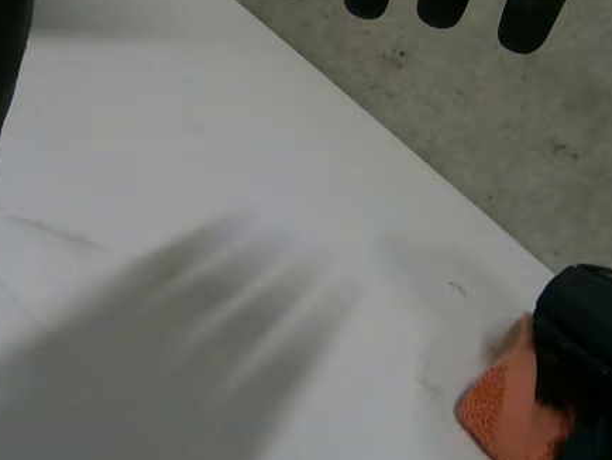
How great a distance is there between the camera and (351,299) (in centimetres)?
33.5

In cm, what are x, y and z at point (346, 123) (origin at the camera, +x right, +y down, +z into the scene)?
(4.2, -11.4, 59.4)

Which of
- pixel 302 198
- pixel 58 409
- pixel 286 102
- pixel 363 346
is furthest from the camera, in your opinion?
pixel 286 102

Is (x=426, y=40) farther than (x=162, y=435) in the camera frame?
Yes

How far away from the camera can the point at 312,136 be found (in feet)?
1.65

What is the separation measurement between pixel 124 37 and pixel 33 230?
0.25m

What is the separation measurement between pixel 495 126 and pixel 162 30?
0.38 metres

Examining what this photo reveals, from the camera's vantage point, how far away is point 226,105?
1.444ft

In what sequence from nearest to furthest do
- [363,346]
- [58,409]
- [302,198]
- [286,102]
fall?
[58,409] < [363,346] < [302,198] < [286,102]

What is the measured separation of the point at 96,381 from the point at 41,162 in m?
0.12

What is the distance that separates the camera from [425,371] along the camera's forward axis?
0.33 meters

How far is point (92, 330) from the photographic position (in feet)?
0.68

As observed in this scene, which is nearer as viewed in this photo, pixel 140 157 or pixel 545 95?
pixel 140 157

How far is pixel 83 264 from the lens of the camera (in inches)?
8.95

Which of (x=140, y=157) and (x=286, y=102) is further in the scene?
(x=286, y=102)

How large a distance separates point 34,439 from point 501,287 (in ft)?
1.39

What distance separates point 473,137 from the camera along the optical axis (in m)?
0.65

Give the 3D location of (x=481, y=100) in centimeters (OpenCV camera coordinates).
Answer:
(19.6, -14.5, 63.2)

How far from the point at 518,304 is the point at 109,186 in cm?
37.3

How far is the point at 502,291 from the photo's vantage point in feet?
1.63

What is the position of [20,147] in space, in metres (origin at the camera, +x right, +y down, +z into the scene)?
(-0.137, -0.040, 0.256)

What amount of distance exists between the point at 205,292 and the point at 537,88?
1.604ft

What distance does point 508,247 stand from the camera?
61.8cm
